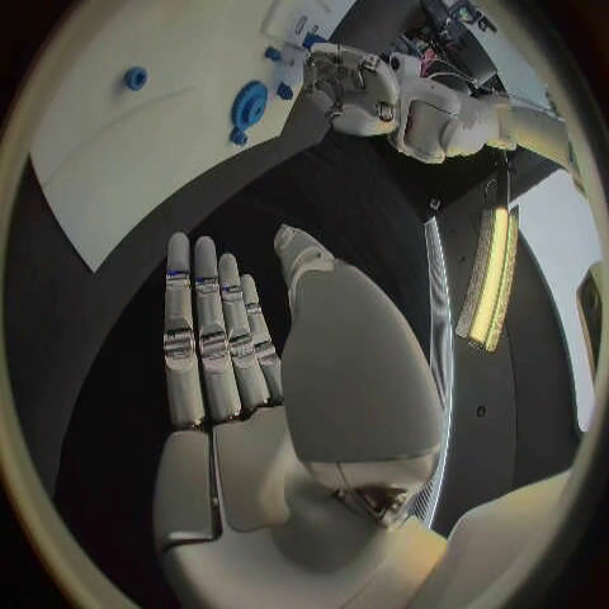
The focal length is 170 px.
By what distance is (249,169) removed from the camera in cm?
33.9

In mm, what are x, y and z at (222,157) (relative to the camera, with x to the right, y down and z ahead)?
(-121, -186, 220)

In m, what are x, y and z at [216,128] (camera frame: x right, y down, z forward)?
(-0.107, -0.181, 0.163)

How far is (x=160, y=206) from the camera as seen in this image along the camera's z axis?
173mm

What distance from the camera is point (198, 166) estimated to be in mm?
187

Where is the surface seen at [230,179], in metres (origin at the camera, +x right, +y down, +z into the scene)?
(-0.141, -0.204, 0.301)

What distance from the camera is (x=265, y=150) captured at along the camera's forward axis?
33.7 cm

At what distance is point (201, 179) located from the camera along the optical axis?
221 millimetres

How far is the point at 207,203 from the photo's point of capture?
28.4 cm

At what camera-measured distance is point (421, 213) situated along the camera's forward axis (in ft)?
6.897

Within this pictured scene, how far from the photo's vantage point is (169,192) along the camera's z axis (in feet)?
0.549

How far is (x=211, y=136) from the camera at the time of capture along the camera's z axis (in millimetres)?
166
